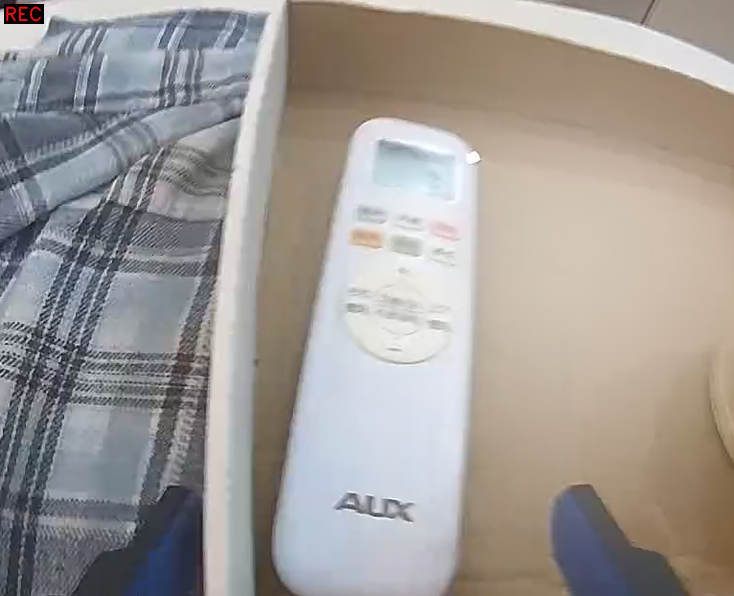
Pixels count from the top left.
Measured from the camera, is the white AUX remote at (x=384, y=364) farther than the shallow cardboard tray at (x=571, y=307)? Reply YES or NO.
NO
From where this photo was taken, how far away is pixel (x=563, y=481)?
14.7 centimetres
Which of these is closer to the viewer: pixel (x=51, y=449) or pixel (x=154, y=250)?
pixel (x=51, y=449)
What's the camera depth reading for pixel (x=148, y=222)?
17.4 centimetres
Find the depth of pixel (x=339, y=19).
17.6 centimetres
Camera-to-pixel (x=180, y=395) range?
14.7 centimetres
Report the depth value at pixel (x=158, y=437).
13.9 centimetres
